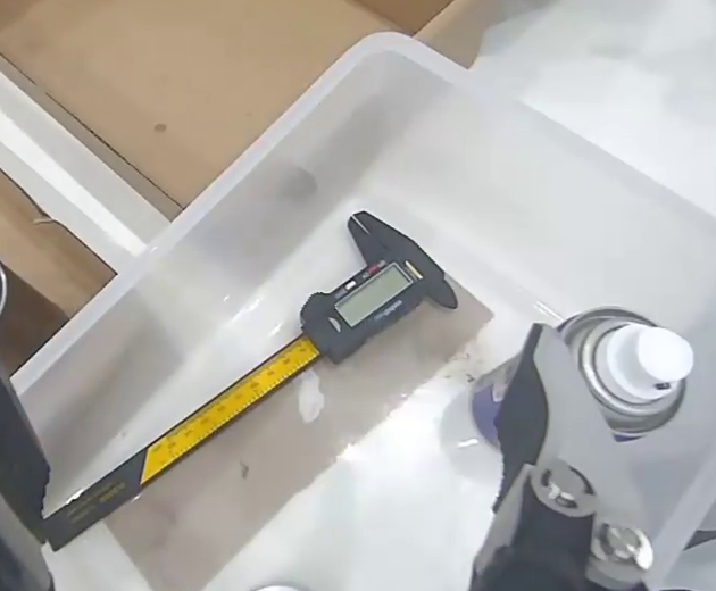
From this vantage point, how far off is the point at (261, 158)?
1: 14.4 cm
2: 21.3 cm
2
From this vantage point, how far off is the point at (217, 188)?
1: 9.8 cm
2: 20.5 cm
2
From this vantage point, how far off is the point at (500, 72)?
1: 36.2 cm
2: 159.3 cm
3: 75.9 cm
1
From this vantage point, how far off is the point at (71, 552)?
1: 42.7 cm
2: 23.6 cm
2
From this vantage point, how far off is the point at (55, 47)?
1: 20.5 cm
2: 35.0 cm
2
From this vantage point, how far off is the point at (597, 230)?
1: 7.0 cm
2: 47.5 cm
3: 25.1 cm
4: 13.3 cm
3
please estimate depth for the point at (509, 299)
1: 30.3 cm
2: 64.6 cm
1
